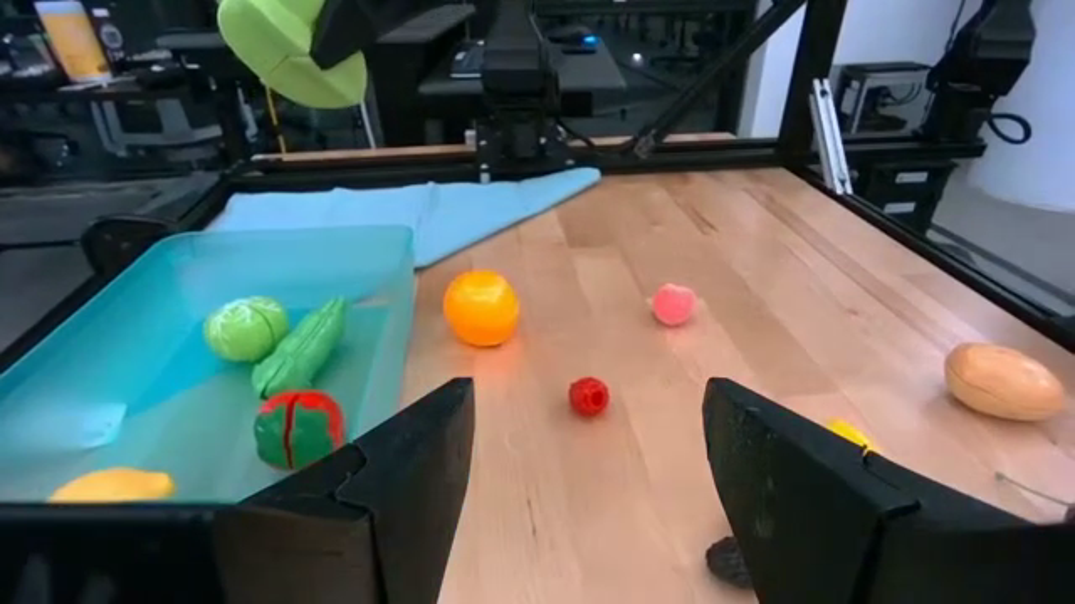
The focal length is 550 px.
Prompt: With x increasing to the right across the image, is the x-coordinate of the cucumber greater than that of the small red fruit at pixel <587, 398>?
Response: no

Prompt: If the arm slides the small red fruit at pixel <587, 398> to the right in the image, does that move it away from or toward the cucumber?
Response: away from

